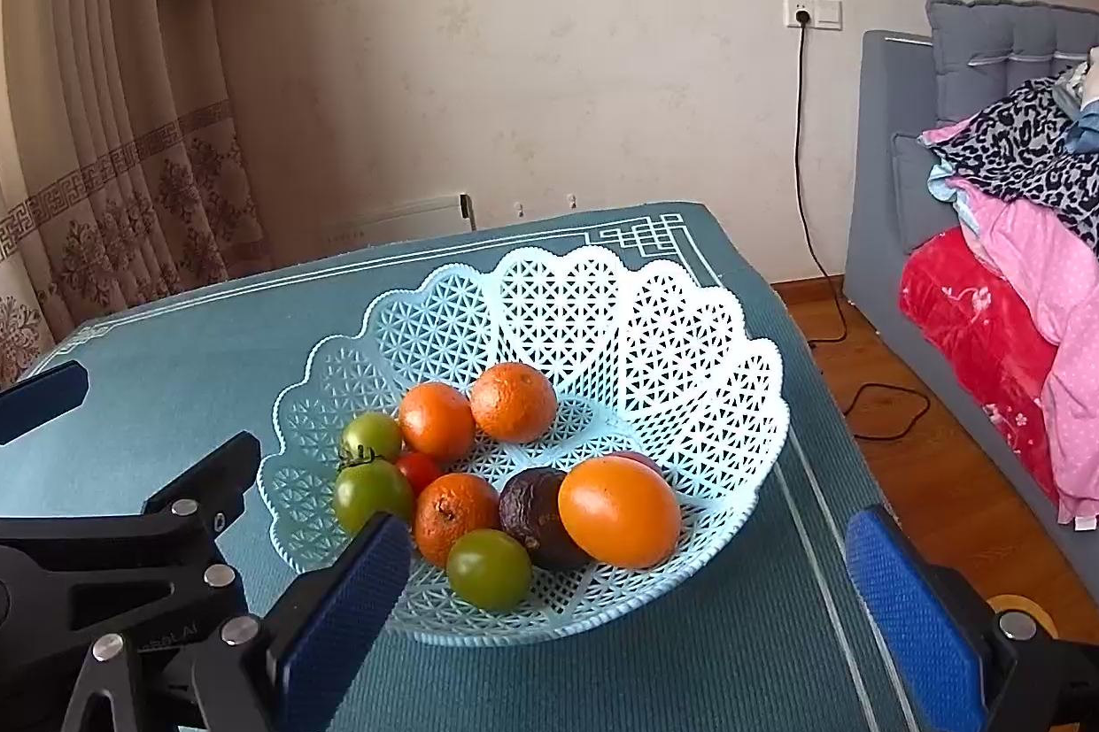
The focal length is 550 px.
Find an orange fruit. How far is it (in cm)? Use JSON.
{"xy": [621, 514], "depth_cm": 17.3}
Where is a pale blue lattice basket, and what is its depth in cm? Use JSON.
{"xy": [650, 362], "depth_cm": 27.6}
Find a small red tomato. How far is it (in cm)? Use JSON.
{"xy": [419, 470], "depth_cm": 22.0}
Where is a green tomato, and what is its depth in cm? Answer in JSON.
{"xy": [488, 566], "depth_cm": 16.7}
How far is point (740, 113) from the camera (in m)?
1.36
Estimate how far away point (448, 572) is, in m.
0.17
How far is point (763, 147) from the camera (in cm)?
142.6
